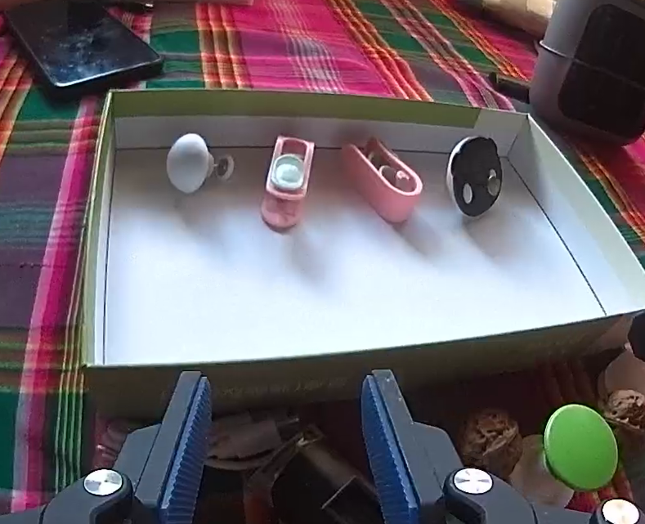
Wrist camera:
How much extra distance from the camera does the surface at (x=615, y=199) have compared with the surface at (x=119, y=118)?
4 inches
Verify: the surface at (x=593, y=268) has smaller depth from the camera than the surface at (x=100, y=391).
no
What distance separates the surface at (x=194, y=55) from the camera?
12 inches
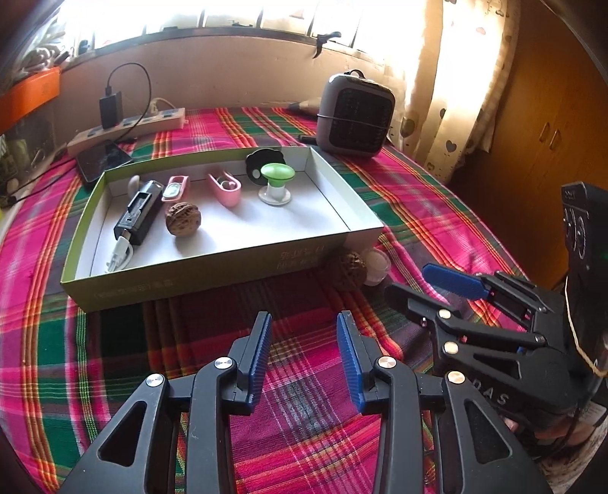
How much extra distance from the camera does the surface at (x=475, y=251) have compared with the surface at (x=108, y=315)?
6 inches
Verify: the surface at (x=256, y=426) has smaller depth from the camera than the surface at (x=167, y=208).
yes
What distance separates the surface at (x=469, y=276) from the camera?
6 inches
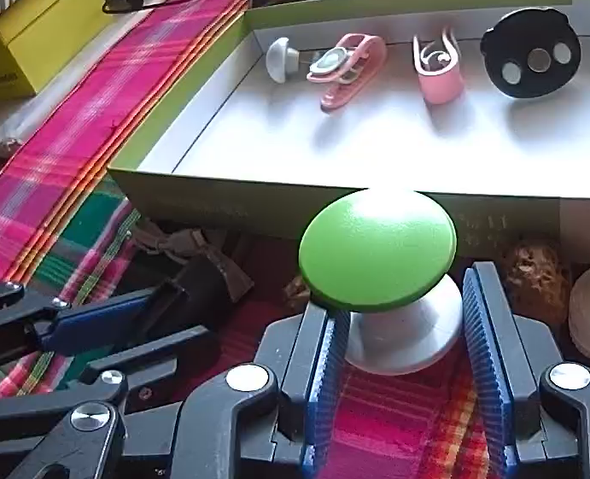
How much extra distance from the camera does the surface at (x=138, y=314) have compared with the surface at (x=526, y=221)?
2 inches
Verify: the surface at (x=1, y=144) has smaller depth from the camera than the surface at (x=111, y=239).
no
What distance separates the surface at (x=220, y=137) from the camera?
11 inches
